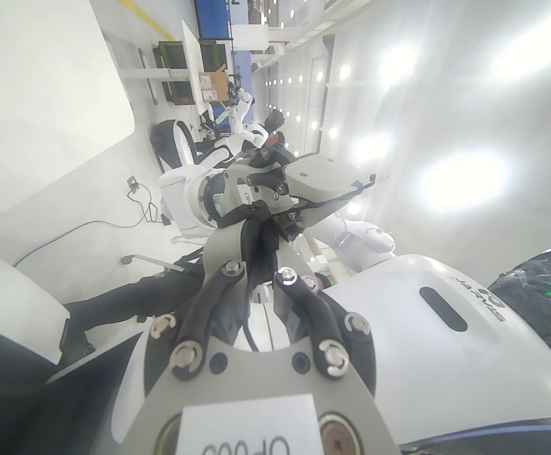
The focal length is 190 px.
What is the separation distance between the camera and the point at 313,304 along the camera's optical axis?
7.7 cm

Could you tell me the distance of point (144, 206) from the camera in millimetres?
1736

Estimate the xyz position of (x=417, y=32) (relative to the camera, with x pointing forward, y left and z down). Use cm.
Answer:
(352.6, -280.6, -354.2)

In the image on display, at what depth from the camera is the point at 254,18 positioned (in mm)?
5049

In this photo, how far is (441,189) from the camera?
351.7 centimetres

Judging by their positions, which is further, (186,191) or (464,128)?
(464,128)

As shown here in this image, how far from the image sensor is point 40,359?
1.544 ft

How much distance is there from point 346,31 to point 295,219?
6979 millimetres

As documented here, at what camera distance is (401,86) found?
386.3 cm

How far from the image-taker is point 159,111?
85.69 inches

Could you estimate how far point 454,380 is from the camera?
23.8cm

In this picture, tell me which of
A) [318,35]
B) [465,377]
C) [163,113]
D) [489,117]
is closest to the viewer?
[465,377]

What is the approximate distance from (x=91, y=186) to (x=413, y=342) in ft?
5.31

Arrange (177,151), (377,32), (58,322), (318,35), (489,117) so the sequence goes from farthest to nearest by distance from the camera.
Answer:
(318,35), (377,32), (489,117), (177,151), (58,322)

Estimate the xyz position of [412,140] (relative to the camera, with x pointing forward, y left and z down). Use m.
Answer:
(3.840, -2.941, -1.712)

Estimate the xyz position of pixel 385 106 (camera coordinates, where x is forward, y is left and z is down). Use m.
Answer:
(4.191, -2.628, -2.601)

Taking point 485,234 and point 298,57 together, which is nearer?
point 485,234

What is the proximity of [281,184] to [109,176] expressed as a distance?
1648mm

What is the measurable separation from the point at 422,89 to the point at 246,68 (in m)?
4.41

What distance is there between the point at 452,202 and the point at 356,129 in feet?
8.98

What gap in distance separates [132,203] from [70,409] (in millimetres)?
1472

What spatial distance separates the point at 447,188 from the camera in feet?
11.25

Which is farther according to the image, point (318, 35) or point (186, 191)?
point (318, 35)
